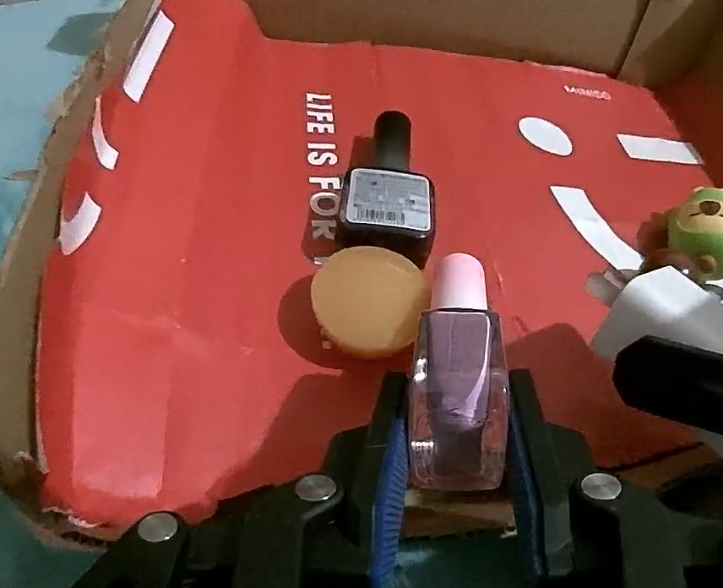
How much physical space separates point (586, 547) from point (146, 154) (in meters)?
0.17

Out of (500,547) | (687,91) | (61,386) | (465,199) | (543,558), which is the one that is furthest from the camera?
(687,91)

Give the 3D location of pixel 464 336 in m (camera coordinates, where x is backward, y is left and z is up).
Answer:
(-0.112, -0.022, -0.009)

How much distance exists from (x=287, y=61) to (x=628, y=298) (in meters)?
0.22

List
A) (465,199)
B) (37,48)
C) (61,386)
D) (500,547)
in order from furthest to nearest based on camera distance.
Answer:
(37,48), (465,199), (500,547), (61,386)

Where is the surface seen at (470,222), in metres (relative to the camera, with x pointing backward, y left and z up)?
(-0.207, -0.044, 0.029)

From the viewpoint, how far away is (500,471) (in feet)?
0.34

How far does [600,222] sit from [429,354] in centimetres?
15.2

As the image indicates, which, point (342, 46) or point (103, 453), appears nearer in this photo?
point (103, 453)

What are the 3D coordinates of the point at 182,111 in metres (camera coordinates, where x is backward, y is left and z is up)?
(-0.191, 0.074, 0.070)

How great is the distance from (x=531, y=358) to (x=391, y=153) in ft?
0.31

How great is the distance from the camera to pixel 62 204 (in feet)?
0.39

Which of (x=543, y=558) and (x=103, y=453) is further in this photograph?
(x=103, y=453)

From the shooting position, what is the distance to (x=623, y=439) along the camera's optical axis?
156 mm

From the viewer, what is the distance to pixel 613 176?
0.24m

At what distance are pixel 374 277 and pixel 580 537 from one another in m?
0.11

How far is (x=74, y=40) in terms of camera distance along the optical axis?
10.30 inches

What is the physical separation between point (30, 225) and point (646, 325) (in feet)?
0.50

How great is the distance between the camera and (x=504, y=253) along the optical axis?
0.20 meters

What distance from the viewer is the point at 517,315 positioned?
182 millimetres

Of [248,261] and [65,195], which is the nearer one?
[65,195]

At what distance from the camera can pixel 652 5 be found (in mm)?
259

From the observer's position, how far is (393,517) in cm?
8.5
